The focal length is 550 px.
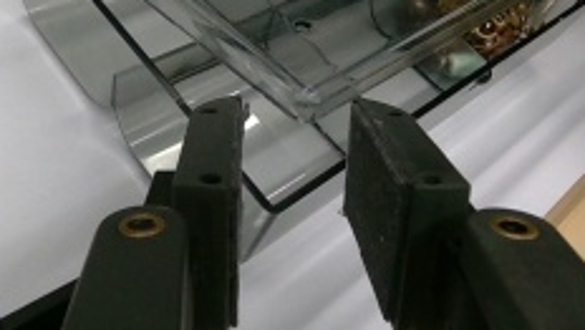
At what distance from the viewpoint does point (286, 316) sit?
156mm

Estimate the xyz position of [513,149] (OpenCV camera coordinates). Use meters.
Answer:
(0.086, -0.006, 0.220)

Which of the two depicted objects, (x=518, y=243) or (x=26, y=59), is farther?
(x=26, y=59)

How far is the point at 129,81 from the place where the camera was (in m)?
0.142

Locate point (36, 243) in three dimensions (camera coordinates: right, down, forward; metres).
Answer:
(-0.069, 0.021, 0.144)

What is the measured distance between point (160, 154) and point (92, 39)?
4.0 centimetres

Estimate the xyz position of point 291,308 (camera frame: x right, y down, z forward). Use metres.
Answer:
(-0.001, 0.041, 0.157)

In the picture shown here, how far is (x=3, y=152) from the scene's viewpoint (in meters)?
0.154

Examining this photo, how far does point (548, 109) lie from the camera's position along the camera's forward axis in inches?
9.45

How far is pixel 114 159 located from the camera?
164mm

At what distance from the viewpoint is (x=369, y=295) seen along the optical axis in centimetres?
16.7

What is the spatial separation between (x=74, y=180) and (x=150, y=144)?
0.97 inches

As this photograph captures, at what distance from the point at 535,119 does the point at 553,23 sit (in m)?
0.055

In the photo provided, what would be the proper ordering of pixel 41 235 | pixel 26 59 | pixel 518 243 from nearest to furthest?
pixel 518 243
pixel 41 235
pixel 26 59

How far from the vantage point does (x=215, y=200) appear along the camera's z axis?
0.070m

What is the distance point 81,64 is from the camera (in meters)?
0.162

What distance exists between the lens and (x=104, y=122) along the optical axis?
0.557 ft

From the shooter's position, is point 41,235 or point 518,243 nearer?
point 518,243

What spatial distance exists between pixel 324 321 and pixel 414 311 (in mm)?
90

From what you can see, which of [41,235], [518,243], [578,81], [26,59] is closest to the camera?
[518,243]

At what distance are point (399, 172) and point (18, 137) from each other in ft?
0.426

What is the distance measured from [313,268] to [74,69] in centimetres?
9.8
